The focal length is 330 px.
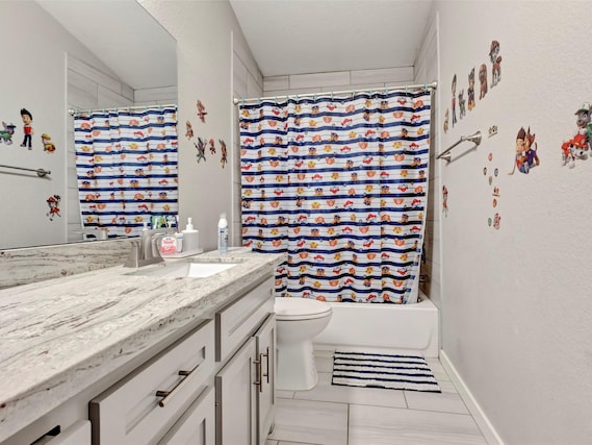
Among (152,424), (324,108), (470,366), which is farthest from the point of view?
(324,108)

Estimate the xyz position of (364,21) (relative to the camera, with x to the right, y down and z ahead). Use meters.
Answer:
(0.52, -1.53, 2.51)

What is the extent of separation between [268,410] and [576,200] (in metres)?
1.29

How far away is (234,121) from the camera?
2546 millimetres

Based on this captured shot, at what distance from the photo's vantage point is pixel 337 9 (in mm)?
2392

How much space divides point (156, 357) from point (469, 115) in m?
1.73

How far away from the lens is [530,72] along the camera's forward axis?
105 centimetres

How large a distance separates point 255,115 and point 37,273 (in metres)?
1.94

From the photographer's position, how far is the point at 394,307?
232cm

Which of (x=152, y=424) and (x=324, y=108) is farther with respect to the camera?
(x=324, y=108)

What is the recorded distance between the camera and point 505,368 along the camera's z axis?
124 centimetres

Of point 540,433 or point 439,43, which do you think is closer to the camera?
point 540,433

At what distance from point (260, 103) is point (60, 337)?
7.65 feet

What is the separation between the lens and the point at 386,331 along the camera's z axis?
2329 mm

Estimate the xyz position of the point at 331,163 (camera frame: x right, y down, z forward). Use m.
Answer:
(0.27, -0.45, 2.48)

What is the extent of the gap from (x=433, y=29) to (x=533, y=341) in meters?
2.21

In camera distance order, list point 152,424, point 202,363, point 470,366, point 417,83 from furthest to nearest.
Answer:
1. point 417,83
2. point 470,366
3. point 202,363
4. point 152,424

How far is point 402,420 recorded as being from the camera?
159 cm

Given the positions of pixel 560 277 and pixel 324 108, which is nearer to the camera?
pixel 560 277

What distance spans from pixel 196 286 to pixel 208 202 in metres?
1.32

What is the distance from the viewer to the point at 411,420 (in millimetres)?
1586

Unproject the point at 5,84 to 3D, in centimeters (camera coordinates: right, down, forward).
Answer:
(-76, -36, 88)

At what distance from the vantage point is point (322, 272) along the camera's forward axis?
2.53 metres
